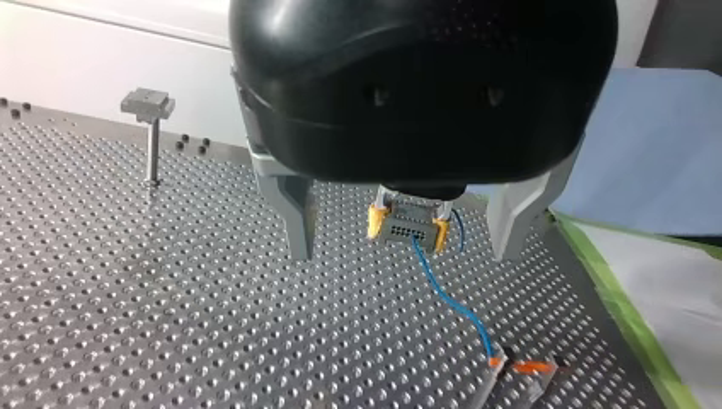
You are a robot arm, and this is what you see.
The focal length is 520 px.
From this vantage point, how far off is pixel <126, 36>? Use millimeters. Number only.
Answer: 997
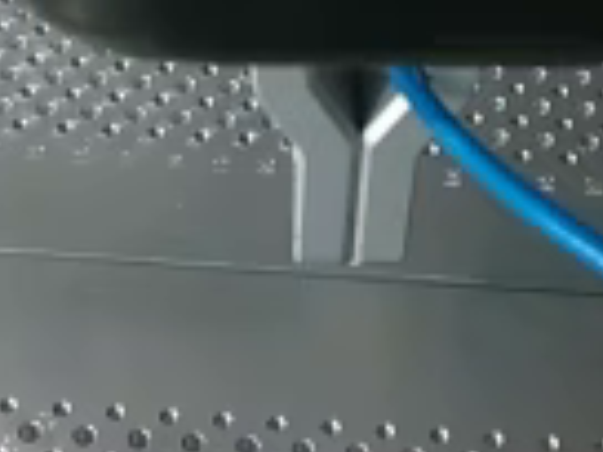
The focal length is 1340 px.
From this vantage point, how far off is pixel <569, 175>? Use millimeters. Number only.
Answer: 582
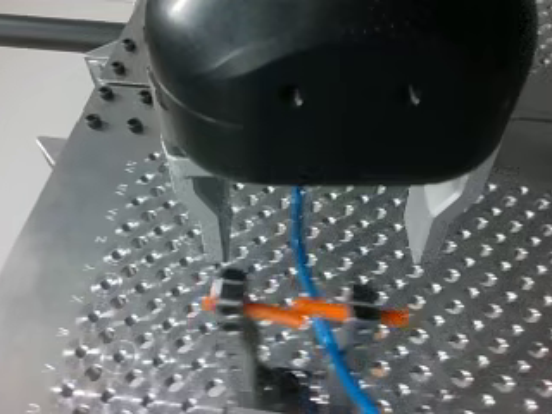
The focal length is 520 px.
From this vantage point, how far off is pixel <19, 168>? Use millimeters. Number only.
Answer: 380
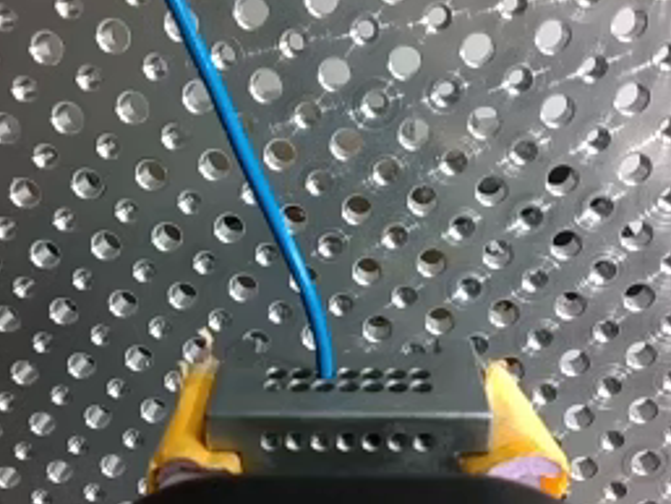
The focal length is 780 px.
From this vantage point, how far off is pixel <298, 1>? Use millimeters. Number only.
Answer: 219
